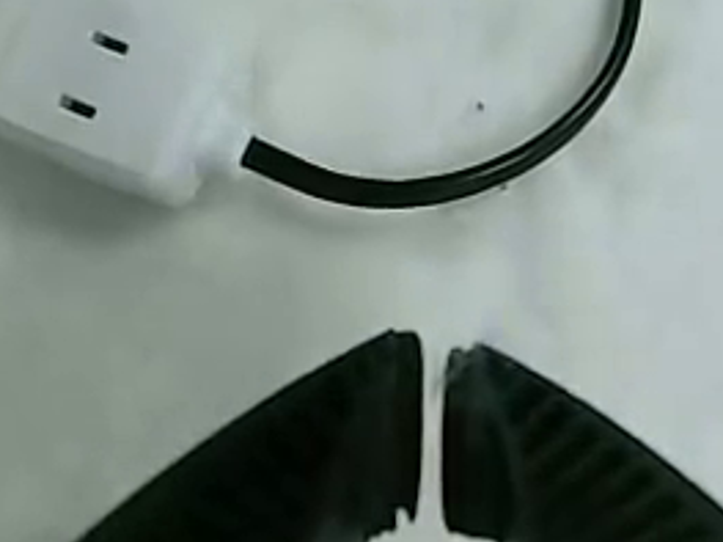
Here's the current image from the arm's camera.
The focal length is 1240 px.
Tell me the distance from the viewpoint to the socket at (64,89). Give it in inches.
8.1 inches
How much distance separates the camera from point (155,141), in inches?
8.0 inches
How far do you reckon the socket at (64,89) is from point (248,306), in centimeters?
4.6 centimeters
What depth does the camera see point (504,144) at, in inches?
8.4 inches
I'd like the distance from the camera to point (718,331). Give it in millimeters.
198 millimeters
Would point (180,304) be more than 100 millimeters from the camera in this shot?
yes
